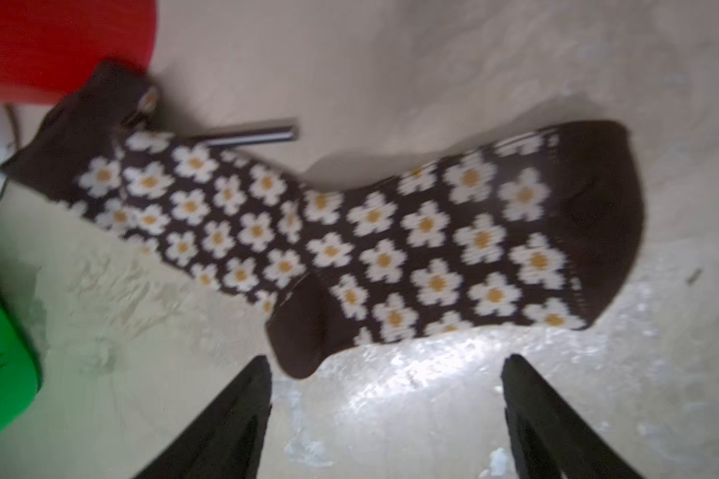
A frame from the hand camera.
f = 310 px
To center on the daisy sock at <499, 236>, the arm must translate right.
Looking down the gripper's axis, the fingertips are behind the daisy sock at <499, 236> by 6 centimetres.
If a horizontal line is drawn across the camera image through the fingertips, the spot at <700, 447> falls below it.
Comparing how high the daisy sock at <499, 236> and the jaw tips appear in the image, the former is higher.
